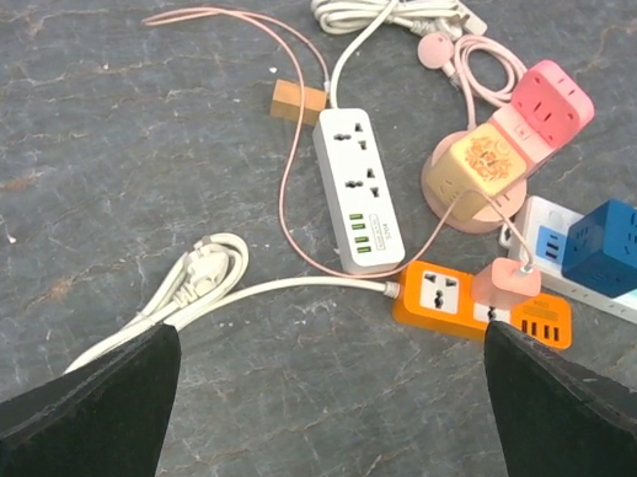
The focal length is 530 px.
[request] If the gripper must move away from the orange socket strip at (434, 305), should it shift left or right in this view?
[reply] Left
[request] Sliding the orange socket strip at (434, 305) straight sideways out of the frame, which way is the longer trip, right or left?
[reply] Left
[request] To pan the camera from the white socket strip at (369, 244) toward the pink plug at (507, 282), which way should it turn, left or right?
[reply] Right
[request] Would sliding the white socket strip at (369, 244) a little leftward in the image bring it nearer to the pink plug at (507, 282)?
[reply] No
